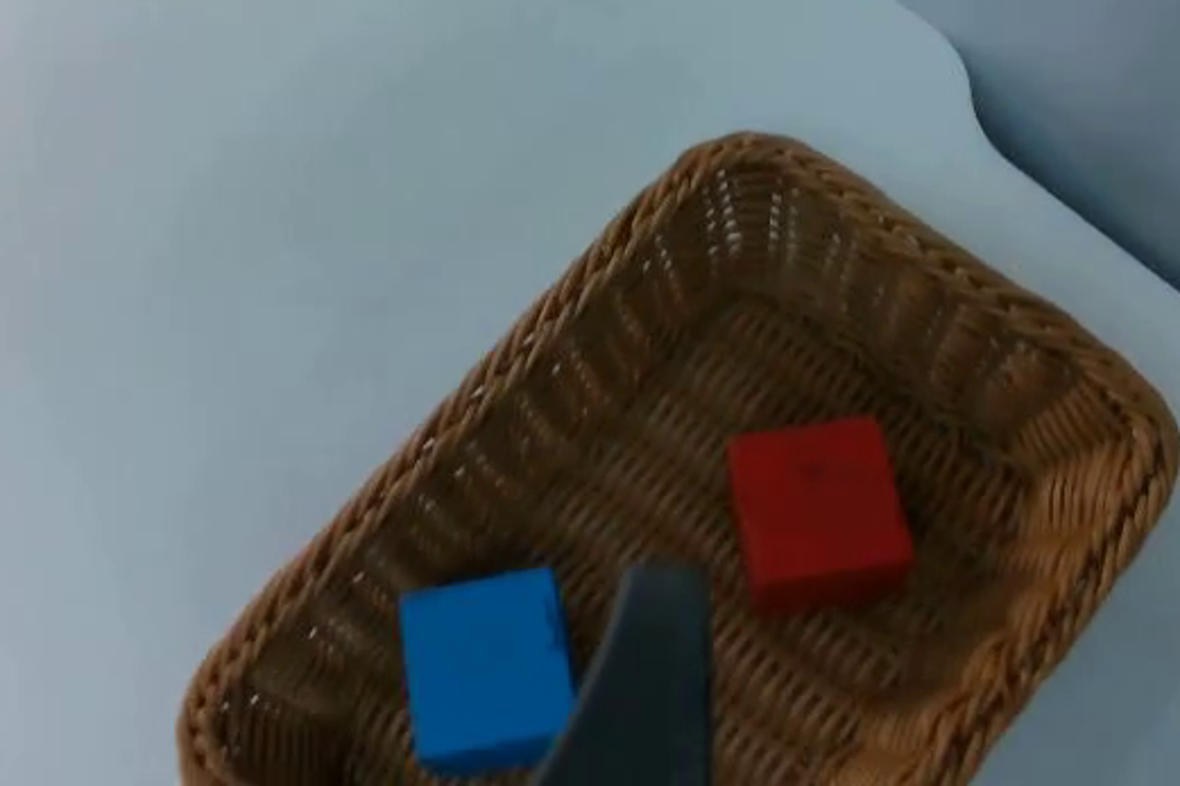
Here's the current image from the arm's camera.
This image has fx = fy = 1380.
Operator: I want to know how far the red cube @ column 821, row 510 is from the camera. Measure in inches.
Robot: 17.1 in
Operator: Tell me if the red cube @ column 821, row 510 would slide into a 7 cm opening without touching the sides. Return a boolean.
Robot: True
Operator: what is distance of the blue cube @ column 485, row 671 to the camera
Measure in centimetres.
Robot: 41.8 cm
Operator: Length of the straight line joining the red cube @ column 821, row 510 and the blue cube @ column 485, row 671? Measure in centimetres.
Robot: 11.4 cm
